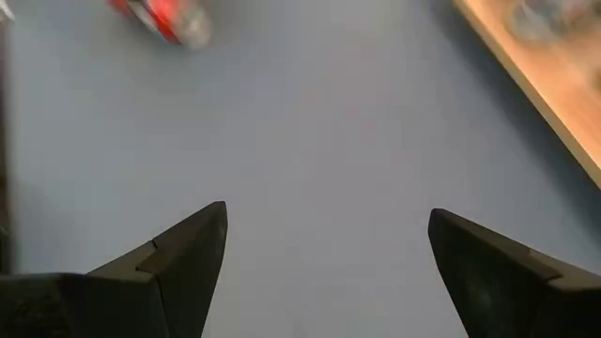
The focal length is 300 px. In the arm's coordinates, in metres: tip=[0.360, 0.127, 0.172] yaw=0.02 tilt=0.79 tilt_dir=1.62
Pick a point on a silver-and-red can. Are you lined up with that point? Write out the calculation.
Silver-and-red can: at (176, 19)
Where the gripper would land, going straight down: (321, 274)
Gap right in the image ≈ -0.163 m
Gap up in the image ≈ 0.275 m
Image right, in the arm's axes = (cos(yaw), sin(yaw)) = (cos(0.02), sin(0.02)) = (1.000, 0.020)
Image up, in the arm's axes = (-sin(yaw), cos(yaw)) = (-0.020, 1.000)
Move = gap right * image right + gap up * image up = -0.163 * (1.000, 0.020) + 0.275 * (-0.020, 1.000) = (-0.169, 0.272) m
New position = tip + move = (0.360, 0.127) + (-0.169, 0.272) = (0.191, 0.399) m
Distance to move = sqrt((-0.169)^2 + 0.272^2) = 0.320 m
Lined up (within 0.02 m)? 0.320 >= 0.02, so no
